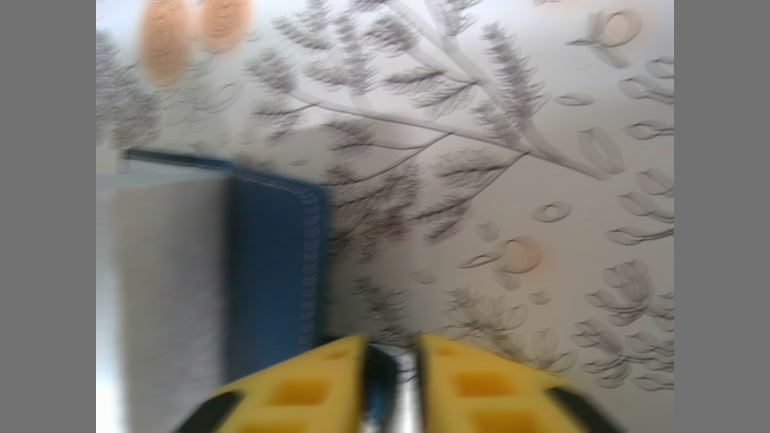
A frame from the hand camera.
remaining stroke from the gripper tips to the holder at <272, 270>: 0.009 metres
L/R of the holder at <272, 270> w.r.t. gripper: left
